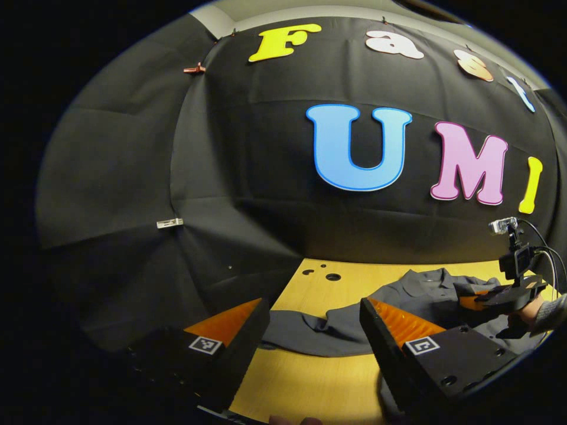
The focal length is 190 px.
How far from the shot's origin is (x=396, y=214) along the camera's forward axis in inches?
21.49

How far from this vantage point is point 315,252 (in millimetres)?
707

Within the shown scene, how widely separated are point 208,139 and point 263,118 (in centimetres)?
22.1

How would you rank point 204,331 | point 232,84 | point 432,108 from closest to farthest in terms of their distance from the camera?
point 204,331 < point 432,108 < point 232,84

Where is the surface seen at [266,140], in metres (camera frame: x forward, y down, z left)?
(0.586, -0.269, 0.065)

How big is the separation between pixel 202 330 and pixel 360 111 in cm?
64.5

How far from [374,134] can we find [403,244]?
1.470 ft

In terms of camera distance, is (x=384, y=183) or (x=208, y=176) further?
(x=208, y=176)

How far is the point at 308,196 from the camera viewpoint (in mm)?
616

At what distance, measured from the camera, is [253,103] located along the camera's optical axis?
549 millimetres

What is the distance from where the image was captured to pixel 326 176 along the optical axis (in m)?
0.565

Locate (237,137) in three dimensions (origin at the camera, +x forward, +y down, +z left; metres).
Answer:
(0.607, -0.295, 0.170)

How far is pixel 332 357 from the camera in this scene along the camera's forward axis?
0.856ft

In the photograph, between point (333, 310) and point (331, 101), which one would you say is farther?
point (331, 101)

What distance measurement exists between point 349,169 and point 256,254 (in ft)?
1.605

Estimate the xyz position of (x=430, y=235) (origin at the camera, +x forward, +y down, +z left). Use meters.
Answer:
(0.528, 0.095, -0.526)

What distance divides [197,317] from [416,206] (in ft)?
3.003

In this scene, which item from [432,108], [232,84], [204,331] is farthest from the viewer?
[232,84]

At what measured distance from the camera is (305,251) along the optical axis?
72.1 cm

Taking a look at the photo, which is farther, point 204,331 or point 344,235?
point 344,235

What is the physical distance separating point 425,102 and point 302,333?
84.6 centimetres

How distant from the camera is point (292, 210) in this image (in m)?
0.651

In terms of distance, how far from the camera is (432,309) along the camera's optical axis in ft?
1.107
